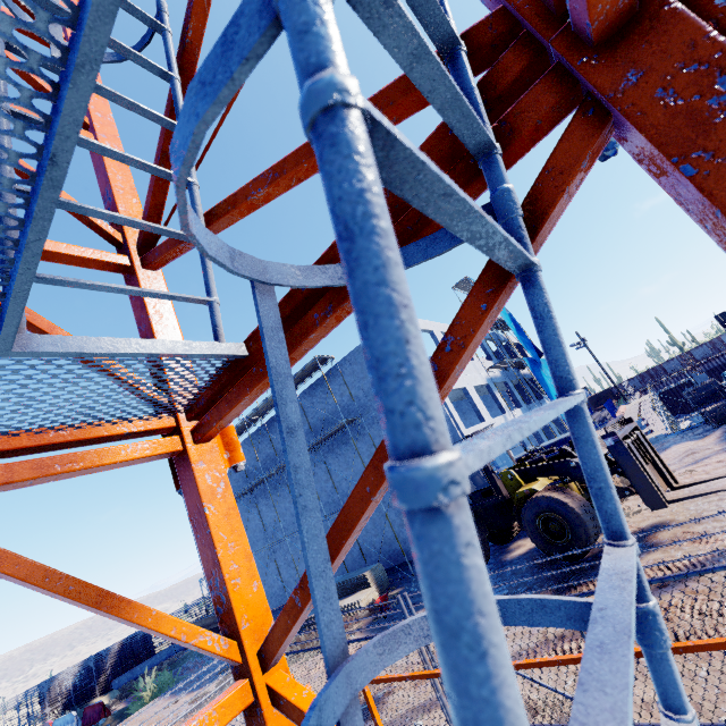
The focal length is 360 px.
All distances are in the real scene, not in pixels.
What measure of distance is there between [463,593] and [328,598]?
690mm

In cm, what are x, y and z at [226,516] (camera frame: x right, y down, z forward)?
(-72, 81, 190)

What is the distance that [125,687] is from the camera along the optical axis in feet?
73.7

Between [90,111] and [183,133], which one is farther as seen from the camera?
[90,111]

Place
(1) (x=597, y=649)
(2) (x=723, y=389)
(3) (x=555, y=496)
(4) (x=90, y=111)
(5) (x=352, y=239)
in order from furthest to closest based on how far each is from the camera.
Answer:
(2) (x=723, y=389), (3) (x=555, y=496), (4) (x=90, y=111), (1) (x=597, y=649), (5) (x=352, y=239)

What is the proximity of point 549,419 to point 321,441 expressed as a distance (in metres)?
22.2

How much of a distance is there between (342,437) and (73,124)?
22.0 metres

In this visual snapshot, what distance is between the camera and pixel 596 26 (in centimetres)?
76

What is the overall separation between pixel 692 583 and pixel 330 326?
9.53 metres

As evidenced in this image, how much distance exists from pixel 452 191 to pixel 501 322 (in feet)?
111

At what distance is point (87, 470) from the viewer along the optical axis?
166 cm

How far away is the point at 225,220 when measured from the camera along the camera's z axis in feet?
6.09

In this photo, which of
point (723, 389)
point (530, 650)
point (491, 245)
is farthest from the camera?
point (723, 389)

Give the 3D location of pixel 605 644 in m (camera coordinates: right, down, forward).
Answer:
(0.32, 0.38, 0.48)

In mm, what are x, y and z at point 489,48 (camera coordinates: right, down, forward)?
(356, -887, 1022)

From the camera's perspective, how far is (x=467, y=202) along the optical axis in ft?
1.63

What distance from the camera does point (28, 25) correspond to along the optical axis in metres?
0.56

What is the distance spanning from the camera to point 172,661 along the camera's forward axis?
24.0 metres

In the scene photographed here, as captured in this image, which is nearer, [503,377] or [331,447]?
[331,447]

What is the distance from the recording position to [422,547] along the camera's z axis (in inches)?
9.5

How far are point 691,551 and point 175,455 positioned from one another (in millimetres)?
10846

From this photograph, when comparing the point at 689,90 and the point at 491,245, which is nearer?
the point at 491,245

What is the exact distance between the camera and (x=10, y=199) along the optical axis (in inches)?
46.8
